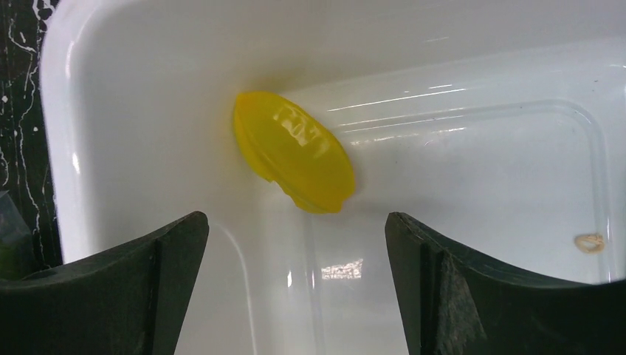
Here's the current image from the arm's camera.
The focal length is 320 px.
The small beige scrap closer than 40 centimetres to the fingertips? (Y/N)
Y
